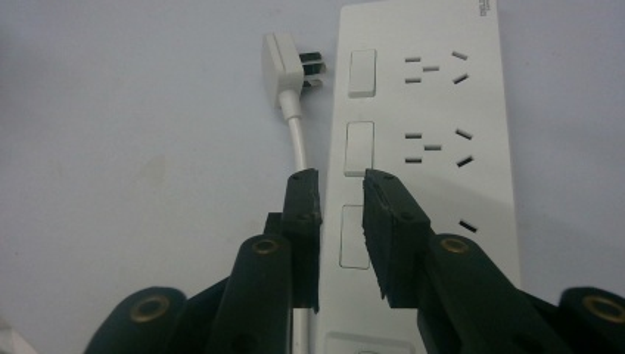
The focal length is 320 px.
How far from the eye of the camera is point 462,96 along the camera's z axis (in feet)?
0.522

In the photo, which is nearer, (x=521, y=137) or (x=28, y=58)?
(x=521, y=137)

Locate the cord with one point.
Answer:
[298,148]

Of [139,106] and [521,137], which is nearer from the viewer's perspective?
[521,137]

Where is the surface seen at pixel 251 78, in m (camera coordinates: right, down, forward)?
(-0.043, -0.070, 0.229)

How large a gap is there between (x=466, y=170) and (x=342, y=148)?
6.0cm

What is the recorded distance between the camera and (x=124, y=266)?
211 mm

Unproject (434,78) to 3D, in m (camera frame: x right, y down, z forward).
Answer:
(0.063, -0.050, 0.165)

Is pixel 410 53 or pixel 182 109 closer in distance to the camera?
pixel 410 53

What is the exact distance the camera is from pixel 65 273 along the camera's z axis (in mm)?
222

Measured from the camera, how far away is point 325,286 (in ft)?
0.493

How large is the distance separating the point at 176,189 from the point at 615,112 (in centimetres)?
25.7

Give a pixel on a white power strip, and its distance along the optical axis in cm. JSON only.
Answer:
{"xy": [428, 111], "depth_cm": 16.1}

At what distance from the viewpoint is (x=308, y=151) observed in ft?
0.657

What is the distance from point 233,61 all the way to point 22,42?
25.2 cm

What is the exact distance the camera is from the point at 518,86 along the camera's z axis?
17.9cm

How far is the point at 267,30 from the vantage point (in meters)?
0.239

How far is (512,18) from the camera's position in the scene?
0.628 ft

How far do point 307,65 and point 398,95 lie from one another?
0.065m
